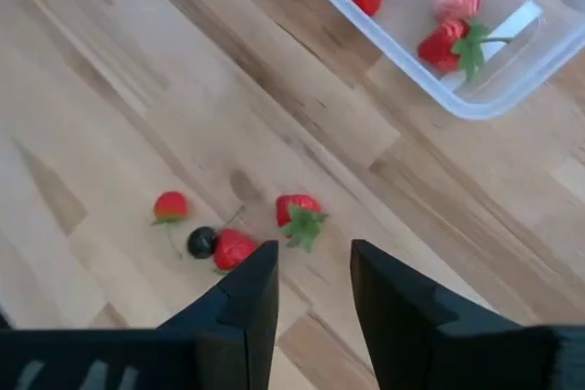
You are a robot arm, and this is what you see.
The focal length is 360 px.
Operator: If the dark cherry located at (202,241) slid straight away from the gripper, which way would it move across this image, left or right?
Robot: left
Operator: Suppose two grippers wait at opposite side edges of the image. Which one, right or left, has the shorter reach to the dark cherry located at (202,241)?
Robot: left
